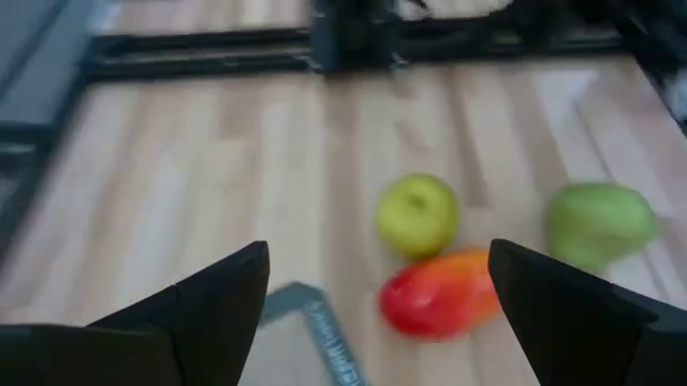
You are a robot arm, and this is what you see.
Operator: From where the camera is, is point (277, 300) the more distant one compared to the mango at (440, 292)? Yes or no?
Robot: yes
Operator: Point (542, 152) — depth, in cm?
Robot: Estimated at 37.7 cm.
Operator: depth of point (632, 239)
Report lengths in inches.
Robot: Somewhere near 10.7 in.
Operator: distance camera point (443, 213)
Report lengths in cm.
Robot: Point (443, 213) sits about 28.4 cm away.
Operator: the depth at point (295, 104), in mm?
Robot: Roughly 432 mm.
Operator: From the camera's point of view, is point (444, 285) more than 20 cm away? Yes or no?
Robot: yes
